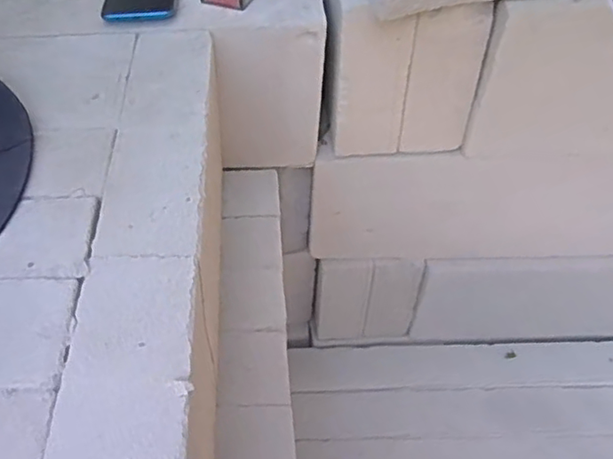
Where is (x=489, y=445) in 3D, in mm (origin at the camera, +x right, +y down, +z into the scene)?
(245, 296, 904)

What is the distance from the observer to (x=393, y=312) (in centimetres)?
96.8

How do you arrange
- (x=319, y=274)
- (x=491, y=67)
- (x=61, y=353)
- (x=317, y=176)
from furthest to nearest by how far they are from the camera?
(x=319, y=274) > (x=317, y=176) > (x=491, y=67) > (x=61, y=353)

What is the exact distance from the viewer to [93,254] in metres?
0.38

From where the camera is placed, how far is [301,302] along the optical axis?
0.99m

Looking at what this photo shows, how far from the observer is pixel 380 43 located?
1.998ft

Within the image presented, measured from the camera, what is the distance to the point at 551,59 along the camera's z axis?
61.2 centimetres

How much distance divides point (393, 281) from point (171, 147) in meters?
0.52

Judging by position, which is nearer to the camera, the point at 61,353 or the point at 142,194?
the point at 61,353

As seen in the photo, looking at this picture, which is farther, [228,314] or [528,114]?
[528,114]

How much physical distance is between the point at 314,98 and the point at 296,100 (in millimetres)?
21

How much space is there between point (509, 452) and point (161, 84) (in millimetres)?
710

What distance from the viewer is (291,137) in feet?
2.26

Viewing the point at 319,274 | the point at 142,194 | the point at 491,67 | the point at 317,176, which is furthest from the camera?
the point at 319,274

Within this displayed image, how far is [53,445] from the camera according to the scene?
30.6 cm

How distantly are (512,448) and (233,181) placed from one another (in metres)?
0.55

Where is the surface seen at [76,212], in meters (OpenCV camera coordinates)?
(-0.165, -0.012, 0.408)

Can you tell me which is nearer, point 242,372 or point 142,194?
point 142,194

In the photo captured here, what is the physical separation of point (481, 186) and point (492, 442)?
0.38 meters

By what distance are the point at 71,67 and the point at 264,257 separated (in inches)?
10.81

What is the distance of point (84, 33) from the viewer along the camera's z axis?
21.61 inches

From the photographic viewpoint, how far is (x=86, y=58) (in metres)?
0.53

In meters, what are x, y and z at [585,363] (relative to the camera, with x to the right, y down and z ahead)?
(0.417, 0.200, 1.009)
